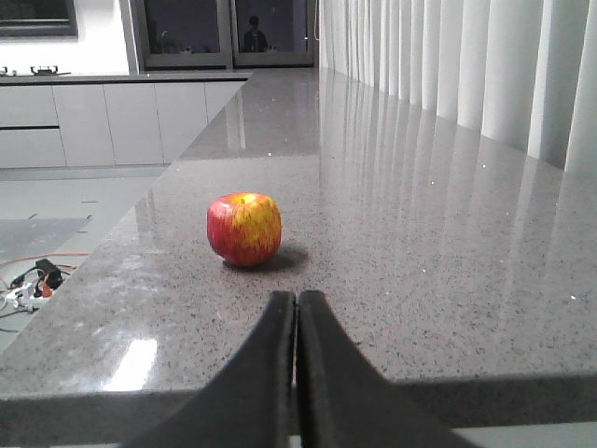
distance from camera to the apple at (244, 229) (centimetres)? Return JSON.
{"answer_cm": 41.8}
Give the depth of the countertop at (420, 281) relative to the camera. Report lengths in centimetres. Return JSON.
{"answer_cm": 40.6}
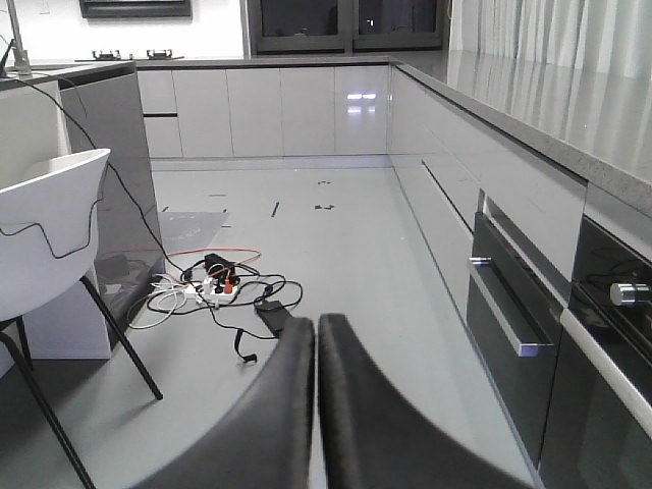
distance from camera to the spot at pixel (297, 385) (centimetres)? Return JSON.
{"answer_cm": 8.5}
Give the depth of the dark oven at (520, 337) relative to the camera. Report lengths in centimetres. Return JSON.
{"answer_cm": 106.4}
